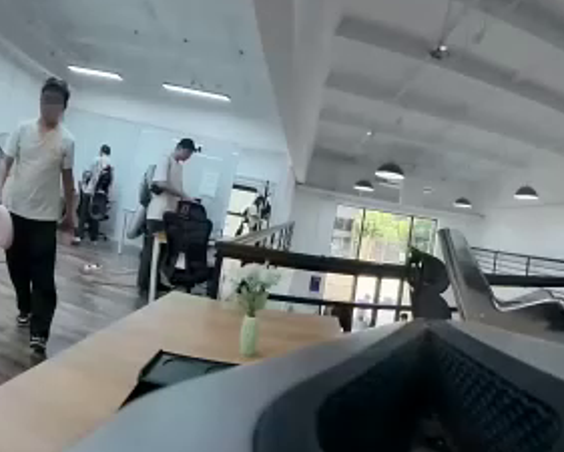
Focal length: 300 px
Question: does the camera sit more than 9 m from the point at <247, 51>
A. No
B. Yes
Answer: A

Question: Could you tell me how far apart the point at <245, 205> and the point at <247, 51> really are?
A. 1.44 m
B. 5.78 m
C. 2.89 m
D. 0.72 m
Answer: C

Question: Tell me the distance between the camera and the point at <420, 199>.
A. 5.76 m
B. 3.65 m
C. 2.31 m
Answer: A

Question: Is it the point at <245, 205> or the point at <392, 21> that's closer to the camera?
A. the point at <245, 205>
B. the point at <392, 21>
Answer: B

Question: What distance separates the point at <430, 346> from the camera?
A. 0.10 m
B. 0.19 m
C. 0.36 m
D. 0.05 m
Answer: A

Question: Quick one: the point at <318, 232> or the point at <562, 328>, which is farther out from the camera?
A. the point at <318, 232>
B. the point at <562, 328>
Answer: A

